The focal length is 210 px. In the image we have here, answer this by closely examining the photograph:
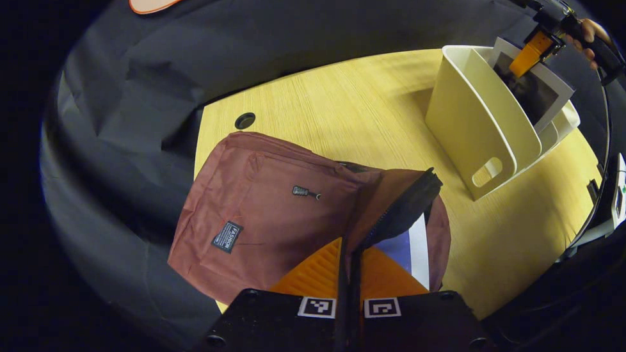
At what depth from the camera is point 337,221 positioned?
0.874 feet

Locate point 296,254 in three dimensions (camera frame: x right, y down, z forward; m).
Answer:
(-0.025, 0.119, 0.256)

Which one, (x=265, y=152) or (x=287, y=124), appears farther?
(x=287, y=124)

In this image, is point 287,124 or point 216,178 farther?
point 287,124

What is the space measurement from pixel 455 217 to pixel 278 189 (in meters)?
0.293

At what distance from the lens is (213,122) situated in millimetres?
504

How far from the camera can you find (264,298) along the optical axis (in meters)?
0.073

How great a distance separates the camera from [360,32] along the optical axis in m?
0.379

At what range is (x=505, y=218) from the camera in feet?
0.804

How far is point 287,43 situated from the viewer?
382 mm

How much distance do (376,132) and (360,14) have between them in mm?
328

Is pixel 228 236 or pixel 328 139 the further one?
pixel 328 139

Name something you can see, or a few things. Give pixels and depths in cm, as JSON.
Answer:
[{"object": "schoolbag", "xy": [269, 215], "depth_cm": 27.8}]

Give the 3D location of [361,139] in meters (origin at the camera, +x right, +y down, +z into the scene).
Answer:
(0.093, -0.080, 0.383)

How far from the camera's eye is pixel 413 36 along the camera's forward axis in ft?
1.306

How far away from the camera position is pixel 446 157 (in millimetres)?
327

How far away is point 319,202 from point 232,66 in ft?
1.402

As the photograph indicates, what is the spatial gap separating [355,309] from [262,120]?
469 millimetres
